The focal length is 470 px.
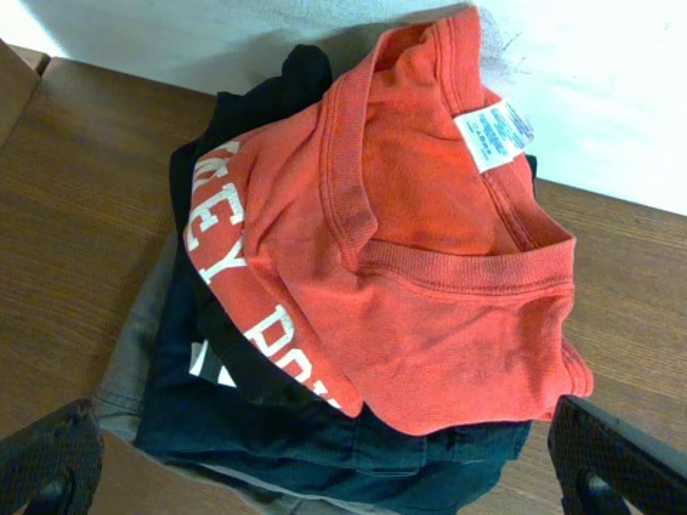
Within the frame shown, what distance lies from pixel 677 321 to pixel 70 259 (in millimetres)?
503

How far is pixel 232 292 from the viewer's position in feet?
0.779

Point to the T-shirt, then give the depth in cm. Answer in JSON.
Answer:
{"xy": [444, 299], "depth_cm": 21.9}

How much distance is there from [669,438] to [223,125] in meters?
0.387

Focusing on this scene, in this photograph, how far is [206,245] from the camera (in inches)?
9.24

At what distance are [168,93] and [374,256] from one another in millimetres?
327

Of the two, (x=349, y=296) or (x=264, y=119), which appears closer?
(x=349, y=296)

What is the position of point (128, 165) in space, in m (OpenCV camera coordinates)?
(-0.199, -0.085, 0.421)

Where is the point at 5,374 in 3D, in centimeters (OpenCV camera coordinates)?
(-27.9, 9.6, 37.1)

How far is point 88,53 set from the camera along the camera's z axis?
0.437 m

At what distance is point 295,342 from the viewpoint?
0.238 meters

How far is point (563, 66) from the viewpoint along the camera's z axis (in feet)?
0.921

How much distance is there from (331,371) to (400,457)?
0.224 feet

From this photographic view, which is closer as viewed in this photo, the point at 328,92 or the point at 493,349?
the point at 493,349

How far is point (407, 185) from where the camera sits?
0.784ft

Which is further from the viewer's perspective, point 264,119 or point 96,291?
point 96,291

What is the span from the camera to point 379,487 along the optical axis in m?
0.282

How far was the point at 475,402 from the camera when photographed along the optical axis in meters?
0.214
